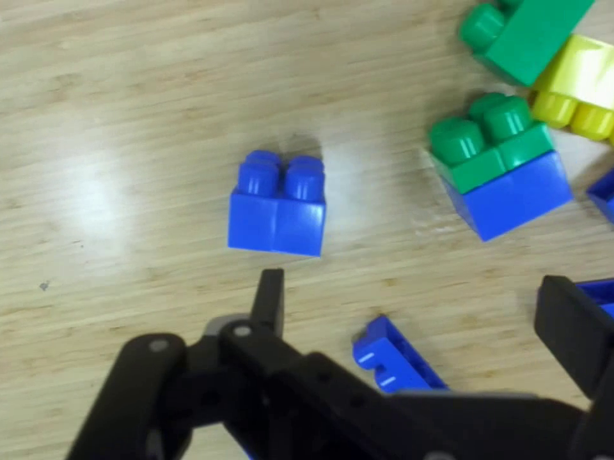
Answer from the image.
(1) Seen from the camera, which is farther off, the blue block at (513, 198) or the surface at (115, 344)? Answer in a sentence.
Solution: Of the blue block at (513, 198) and the surface at (115, 344), the one farther from the camera is the surface at (115, 344).
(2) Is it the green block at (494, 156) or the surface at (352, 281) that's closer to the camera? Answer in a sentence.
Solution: When the green block at (494, 156) and the surface at (352, 281) are compared by distance to the camera, the closer is the green block at (494, 156).
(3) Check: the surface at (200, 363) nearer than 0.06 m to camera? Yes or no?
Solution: no
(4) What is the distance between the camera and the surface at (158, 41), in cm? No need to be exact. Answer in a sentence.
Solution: Along the camera's viewing axis, the surface at (158, 41) is 33 cm out.
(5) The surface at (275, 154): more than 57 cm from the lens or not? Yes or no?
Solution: no
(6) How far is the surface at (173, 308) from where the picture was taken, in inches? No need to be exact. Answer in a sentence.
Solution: The range from the camera to the surface at (173, 308) is 16 in.
